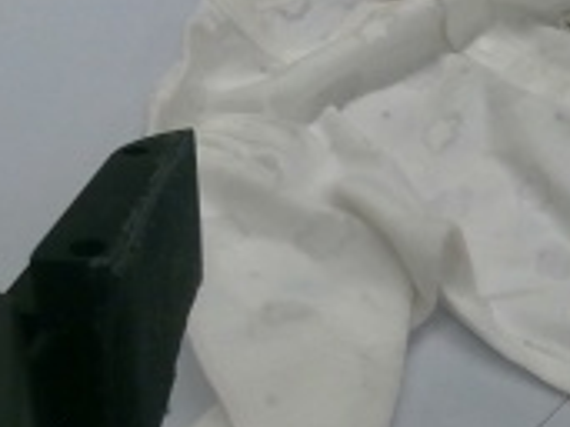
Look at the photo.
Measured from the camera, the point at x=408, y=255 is 21.4 cm away.
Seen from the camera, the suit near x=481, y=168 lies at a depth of 24.7 cm.
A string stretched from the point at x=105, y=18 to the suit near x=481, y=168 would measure 15.5 cm.
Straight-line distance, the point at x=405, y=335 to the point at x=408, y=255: 2.4 cm.
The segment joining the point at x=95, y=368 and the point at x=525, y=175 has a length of 19.6 cm.
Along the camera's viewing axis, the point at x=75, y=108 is 25.9 cm out.
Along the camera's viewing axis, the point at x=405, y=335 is 20.8 cm out.
